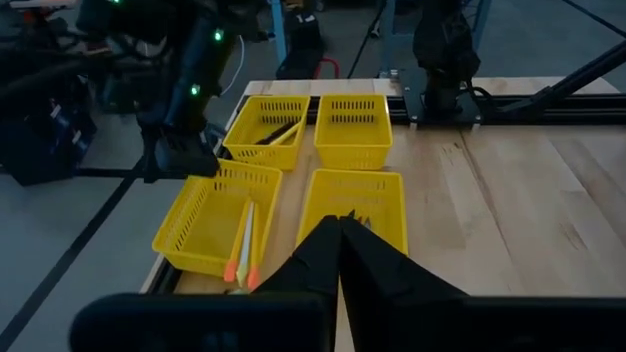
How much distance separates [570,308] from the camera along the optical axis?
0.04 m

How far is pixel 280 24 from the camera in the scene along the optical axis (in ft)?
7.24

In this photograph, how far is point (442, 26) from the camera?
47.6 centimetres

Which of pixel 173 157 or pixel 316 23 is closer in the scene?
pixel 173 157

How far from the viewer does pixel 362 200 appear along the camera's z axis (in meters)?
0.44

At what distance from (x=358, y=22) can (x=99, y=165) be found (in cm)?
270.8

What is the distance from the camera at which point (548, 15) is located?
323.1cm

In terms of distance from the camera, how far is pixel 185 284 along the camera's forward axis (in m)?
0.37

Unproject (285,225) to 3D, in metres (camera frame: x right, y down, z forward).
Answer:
(-0.037, 0.066, 0.432)

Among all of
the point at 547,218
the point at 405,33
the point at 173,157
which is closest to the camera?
the point at 173,157

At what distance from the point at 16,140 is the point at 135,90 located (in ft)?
6.07

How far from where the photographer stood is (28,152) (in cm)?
165.5

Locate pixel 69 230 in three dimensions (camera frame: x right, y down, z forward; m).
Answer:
(-1.170, 0.262, 1.542)

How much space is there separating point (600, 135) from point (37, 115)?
2205 mm

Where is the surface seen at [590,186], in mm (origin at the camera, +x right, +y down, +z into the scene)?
(389, 15, 447)

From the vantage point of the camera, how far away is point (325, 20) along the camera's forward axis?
11.297 ft

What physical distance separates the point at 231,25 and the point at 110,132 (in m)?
2.28

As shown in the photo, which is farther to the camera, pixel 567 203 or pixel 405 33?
pixel 405 33

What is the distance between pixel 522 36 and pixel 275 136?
3264 mm

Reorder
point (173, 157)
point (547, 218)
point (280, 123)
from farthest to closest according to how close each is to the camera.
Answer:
point (280, 123), point (547, 218), point (173, 157)

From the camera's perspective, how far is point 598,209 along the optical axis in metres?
0.42

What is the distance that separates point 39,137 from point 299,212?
5.963ft
